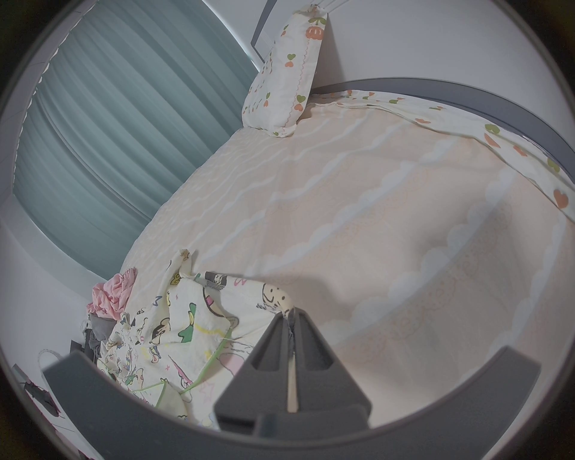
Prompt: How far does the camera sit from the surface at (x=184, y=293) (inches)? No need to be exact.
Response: 5 inches

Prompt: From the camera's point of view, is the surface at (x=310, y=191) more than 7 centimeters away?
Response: yes

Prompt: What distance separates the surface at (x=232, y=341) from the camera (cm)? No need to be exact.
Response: 11 centimeters

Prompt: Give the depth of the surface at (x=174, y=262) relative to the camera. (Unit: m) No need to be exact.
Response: 0.19 meters

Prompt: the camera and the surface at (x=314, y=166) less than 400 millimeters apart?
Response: yes

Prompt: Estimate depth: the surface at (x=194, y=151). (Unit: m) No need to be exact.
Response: 1.12 meters

